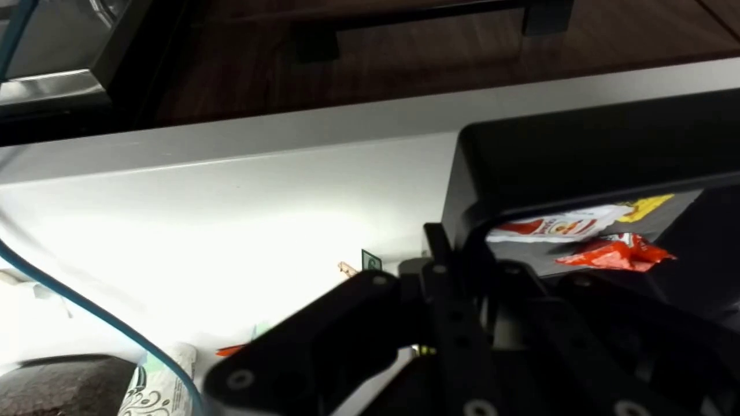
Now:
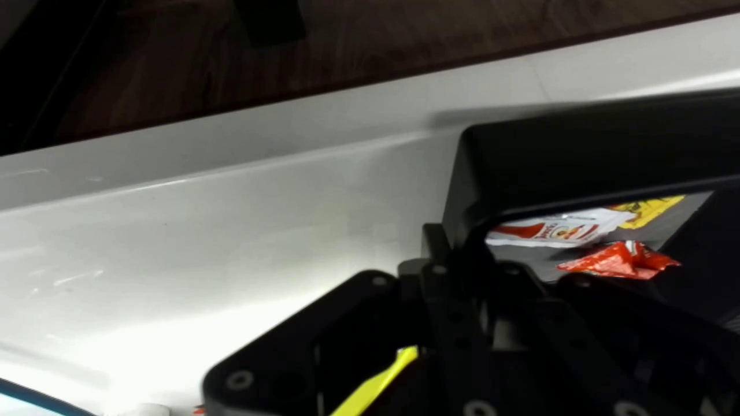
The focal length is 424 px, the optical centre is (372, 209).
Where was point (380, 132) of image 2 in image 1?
[391, 134]
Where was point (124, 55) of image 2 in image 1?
[200, 60]
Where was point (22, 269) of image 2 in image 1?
[129, 213]
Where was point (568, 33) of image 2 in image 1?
[530, 72]
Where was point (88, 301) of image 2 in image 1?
[165, 243]
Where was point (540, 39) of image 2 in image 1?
[510, 75]
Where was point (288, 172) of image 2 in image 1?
[327, 157]
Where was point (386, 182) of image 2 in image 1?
[393, 169]
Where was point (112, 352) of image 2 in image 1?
[168, 289]
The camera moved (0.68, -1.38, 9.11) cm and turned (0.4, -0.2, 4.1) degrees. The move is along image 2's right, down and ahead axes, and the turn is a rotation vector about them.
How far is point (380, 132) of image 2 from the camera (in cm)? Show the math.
Match in image 1: (391, 134)
Lens distortion: small
Corrected for the turn = (391, 134) rotated by (-0.4, 0.2, -4.1) degrees = (387, 136)
Disparity in x = 387 − 380 = 7 px, too small to triangulate
Depth ≈ 18.5 cm
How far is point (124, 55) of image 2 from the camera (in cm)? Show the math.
Match in image 1: (200, 60)
Lens distortion: small
Corrected for the turn = (200, 60) rotated by (-0.4, 0.2, -4.1) degrees = (192, 76)
Disparity in x = 192 − 124 = 68 px
Pixels from centre = 192 − 372 = -180 px
Depth = (focal length × move right − pixels from centre × move ahead) ÷ disparity = (424 × 0.68 − (-180) × 9.11) ÷ 68 = (288.32 − (-1639.8)) ÷ 68 = 1928.12 ÷ 68 = 28.4 cm
